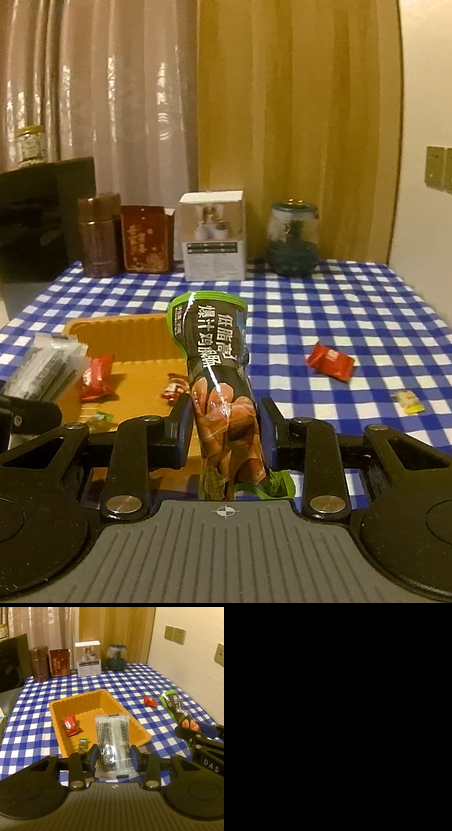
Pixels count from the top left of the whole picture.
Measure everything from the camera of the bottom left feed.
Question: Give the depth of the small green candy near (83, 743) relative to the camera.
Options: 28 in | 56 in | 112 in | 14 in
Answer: 14 in

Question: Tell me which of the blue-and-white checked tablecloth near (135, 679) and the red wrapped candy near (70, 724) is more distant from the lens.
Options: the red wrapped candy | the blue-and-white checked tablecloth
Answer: the blue-and-white checked tablecloth

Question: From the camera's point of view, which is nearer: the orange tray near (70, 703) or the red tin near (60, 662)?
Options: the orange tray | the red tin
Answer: the orange tray

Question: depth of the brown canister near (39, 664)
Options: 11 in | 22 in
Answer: 22 in

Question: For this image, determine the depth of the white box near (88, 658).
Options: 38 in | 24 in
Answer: 24 in

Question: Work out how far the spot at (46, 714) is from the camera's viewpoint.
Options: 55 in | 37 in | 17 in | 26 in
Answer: 17 in

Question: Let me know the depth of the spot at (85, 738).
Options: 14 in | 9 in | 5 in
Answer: 14 in

